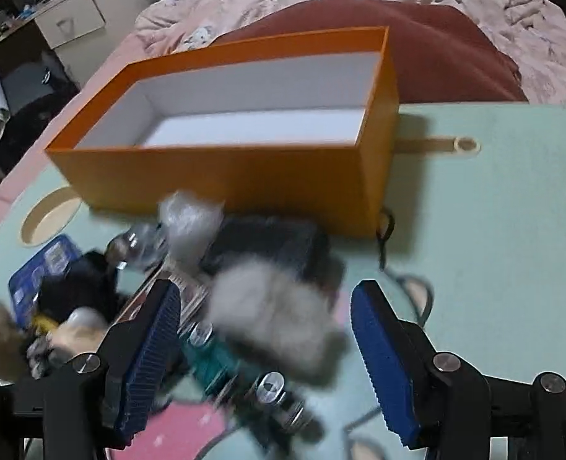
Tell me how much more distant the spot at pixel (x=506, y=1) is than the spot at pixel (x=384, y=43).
around 37.7 centimeters
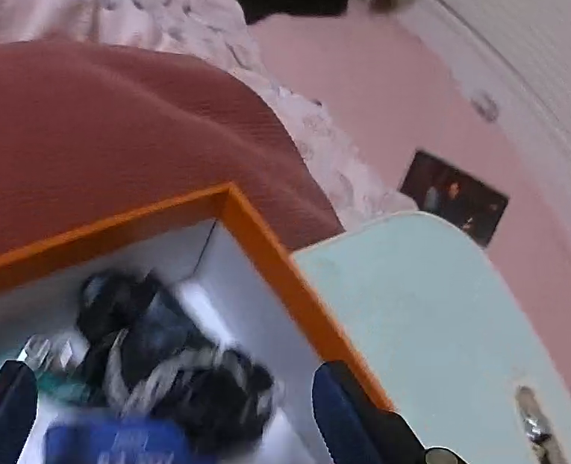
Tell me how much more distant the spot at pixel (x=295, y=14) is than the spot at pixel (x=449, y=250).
around 48.0 centimeters
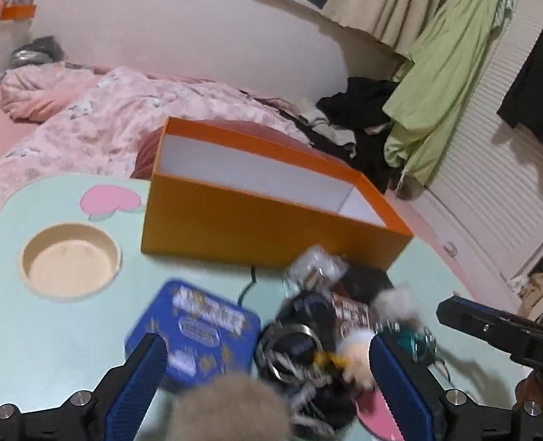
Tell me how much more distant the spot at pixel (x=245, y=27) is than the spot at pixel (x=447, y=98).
around 21.0 centimeters
